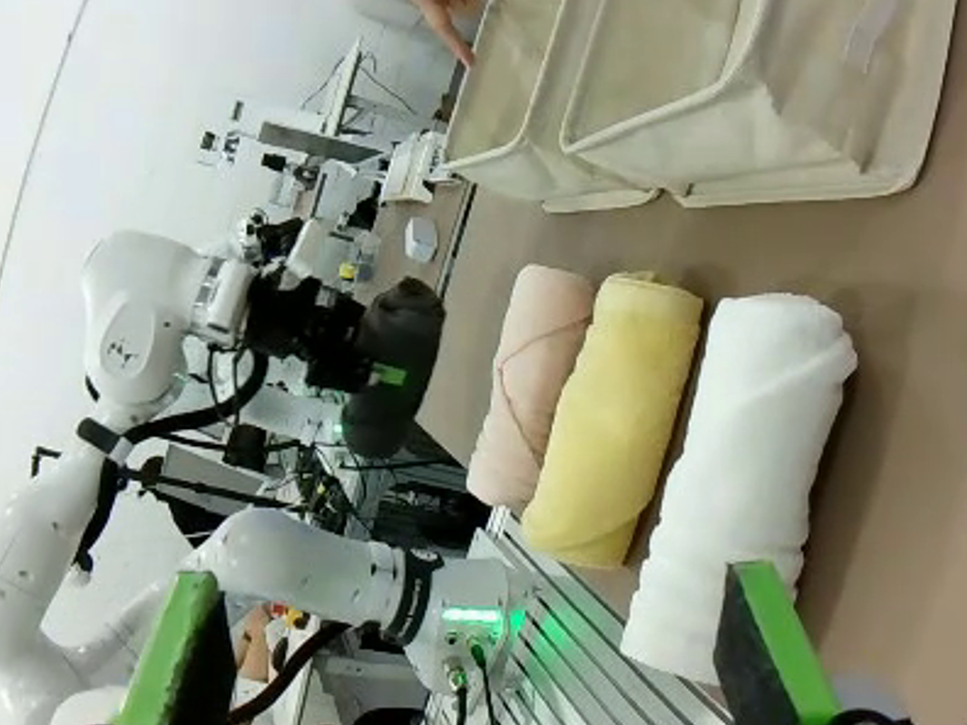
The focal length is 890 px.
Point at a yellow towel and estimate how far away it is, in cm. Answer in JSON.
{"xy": [623, 391], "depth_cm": 61.5}
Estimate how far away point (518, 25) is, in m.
0.933
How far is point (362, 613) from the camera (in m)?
1.077
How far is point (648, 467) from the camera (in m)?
0.620
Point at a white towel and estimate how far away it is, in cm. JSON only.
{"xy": [780, 350], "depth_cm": 44.3}
